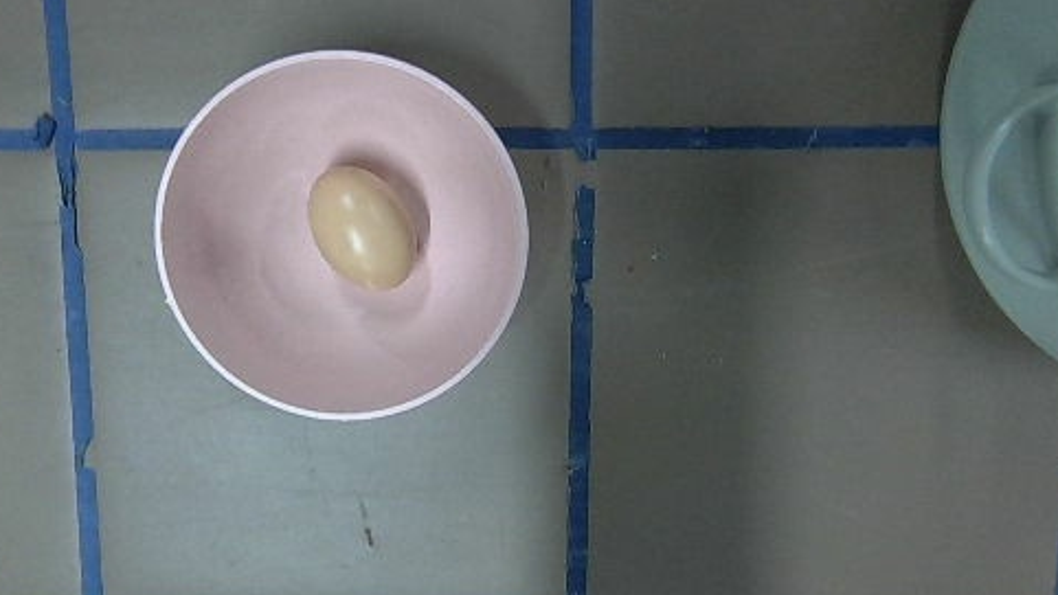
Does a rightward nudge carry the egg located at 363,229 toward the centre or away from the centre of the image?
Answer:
toward the centre
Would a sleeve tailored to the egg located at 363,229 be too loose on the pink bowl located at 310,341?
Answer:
no
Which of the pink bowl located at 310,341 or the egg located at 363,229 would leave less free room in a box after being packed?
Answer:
the pink bowl
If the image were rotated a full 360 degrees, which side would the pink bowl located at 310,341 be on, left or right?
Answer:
left
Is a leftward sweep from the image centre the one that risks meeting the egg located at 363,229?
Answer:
yes
